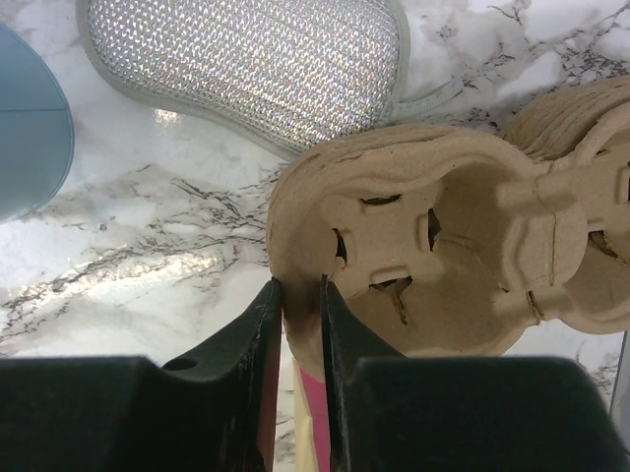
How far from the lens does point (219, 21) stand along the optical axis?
0.173 metres

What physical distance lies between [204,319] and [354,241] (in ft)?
0.383

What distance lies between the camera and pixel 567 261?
0.155 meters

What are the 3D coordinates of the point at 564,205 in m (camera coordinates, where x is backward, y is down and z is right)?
(-0.148, -0.013, 0.095)

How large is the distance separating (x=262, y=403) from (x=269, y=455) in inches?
0.95

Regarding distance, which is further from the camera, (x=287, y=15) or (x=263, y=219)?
(x=263, y=219)

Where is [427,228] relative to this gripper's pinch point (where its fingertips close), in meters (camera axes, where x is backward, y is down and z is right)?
(-0.041, -0.024, 0.060)

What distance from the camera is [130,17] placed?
16.9 cm

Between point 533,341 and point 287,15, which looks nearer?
point 287,15

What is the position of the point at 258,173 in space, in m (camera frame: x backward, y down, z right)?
(-0.216, -0.036, -0.033)

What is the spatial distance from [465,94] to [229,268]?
0.169 m

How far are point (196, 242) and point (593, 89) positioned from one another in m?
0.215

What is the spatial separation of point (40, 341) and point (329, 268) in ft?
0.626

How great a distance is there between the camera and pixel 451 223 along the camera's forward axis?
0.181m

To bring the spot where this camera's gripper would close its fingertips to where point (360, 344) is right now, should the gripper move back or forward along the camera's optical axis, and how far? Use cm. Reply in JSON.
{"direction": "back", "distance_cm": 6.4}

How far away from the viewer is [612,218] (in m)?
0.194

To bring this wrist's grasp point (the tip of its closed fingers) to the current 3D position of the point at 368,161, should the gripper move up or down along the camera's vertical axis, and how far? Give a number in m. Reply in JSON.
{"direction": "up", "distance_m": 0.046}

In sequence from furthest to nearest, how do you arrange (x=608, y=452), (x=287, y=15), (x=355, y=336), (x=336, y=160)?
1. (x=287, y=15)
2. (x=336, y=160)
3. (x=355, y=336)
4. (x=608, y=452)

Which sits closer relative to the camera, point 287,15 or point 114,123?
point 287,15

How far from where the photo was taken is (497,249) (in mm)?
155

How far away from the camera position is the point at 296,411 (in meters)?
0.255

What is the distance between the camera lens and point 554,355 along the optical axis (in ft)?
0.937

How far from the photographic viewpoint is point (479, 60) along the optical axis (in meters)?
0.210

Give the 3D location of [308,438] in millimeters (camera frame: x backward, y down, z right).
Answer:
(-205, 107, -5)

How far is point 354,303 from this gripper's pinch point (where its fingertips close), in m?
0.048

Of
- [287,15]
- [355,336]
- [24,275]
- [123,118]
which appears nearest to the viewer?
[355,336]
